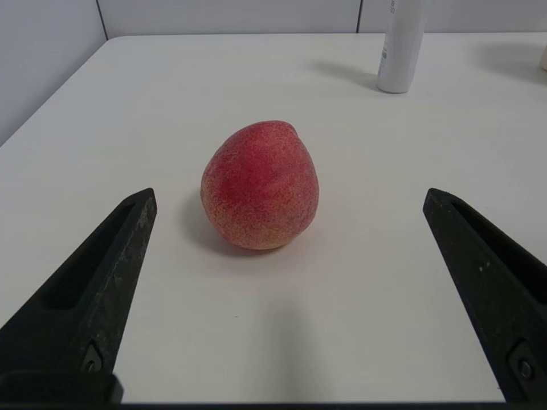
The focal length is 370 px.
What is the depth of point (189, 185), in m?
0.29
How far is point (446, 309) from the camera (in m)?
0.20
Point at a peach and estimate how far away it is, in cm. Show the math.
Position in the image: (260, 185)
Endpoints: (232, 134), (287, 244)
Apparent size = √((287 - 232)² + (244 - 134)²) = 123 px
Real size ≈ 7.2 cm
Depth = focal length × real size / apparent size = 370 × 7.2 / 123 = 21.7 cm
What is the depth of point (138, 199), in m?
0.11
